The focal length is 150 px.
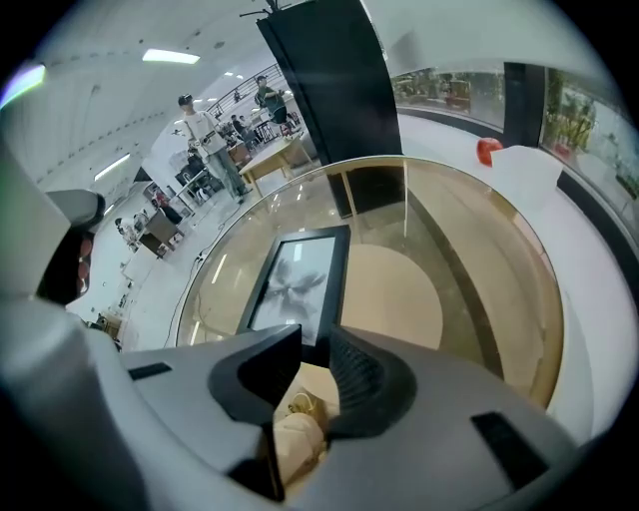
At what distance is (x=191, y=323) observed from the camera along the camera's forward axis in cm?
25.2

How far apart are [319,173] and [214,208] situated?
331.3 centimetres

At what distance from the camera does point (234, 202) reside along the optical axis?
2310 millimetres

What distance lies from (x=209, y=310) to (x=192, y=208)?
5761 millimetres

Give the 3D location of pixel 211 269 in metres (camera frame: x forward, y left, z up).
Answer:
(0.328, 0.265, -0.043)

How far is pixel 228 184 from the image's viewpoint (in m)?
2.027

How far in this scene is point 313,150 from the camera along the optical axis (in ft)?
6.098

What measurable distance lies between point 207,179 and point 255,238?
5.114m

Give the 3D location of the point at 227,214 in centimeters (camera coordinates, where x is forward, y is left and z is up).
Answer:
(206.5, 138.9, 58.9)

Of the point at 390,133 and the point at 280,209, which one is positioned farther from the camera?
the point at 390,133

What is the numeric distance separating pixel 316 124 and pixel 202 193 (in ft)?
16.571

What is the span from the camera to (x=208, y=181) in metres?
3.794

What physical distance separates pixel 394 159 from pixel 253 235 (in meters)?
0.419

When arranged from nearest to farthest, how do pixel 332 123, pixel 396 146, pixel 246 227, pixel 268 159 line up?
pixel 246 227 → pixel 332 123 → pixel 396 146 → pixel 268 159

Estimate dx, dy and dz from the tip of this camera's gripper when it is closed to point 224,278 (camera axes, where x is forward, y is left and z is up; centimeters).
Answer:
(23.6, 23.0, -1.3)

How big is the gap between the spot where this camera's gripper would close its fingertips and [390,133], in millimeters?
809

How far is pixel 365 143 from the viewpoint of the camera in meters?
0.583

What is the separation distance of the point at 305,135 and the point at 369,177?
1.889 m

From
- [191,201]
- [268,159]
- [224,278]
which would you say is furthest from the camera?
[191,201]

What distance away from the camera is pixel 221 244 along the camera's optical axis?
36.0 centimetres

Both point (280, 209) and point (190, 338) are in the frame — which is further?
point (280, 209)

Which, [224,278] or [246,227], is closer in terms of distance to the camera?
[224,278]

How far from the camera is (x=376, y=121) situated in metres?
0.504

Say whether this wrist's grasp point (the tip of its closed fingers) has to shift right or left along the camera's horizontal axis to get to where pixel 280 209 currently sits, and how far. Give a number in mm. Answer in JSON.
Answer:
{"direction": "left", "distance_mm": 109}

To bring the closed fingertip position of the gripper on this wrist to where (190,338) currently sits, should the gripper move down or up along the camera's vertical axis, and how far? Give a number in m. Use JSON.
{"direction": "down", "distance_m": 0.130}

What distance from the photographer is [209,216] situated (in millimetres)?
2546

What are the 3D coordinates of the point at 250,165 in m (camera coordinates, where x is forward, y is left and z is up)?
(1.086, 0.563, 0.724)
